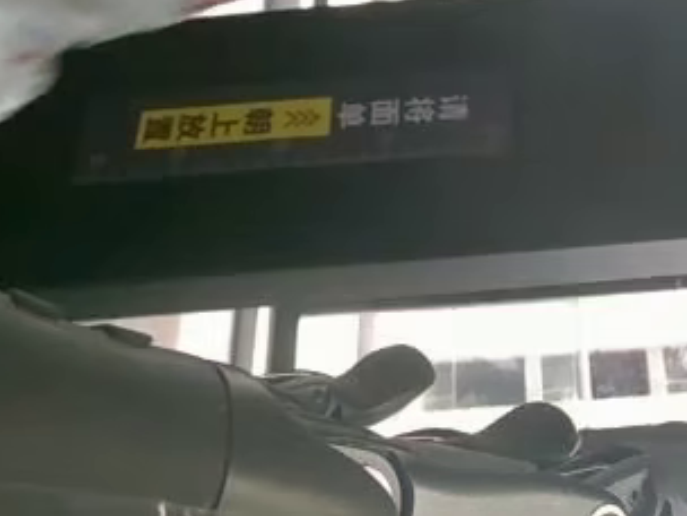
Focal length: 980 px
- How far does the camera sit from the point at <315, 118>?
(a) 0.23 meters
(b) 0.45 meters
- b
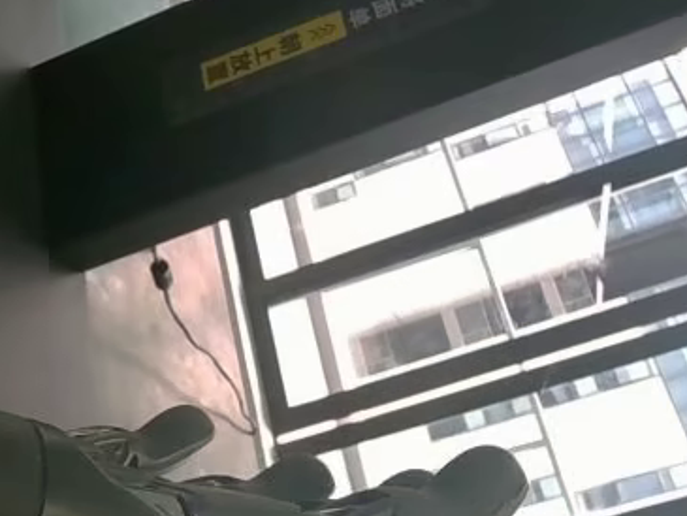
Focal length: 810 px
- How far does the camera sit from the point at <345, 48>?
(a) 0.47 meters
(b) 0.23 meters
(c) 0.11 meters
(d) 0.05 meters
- a
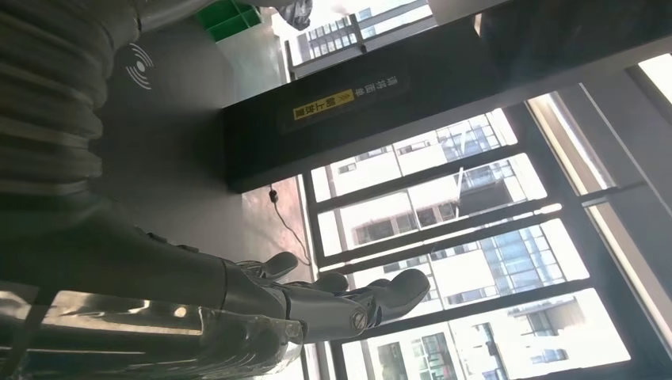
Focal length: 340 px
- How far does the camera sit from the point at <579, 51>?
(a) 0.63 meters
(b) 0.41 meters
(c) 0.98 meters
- b
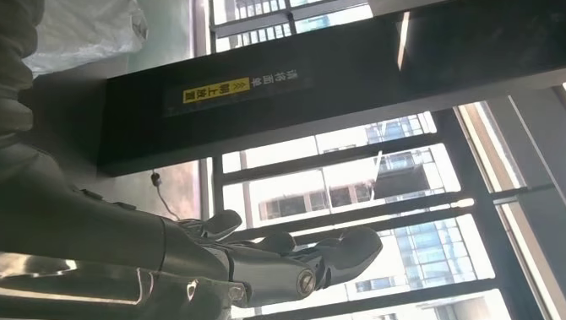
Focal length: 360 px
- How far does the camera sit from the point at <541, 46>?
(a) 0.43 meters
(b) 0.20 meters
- a
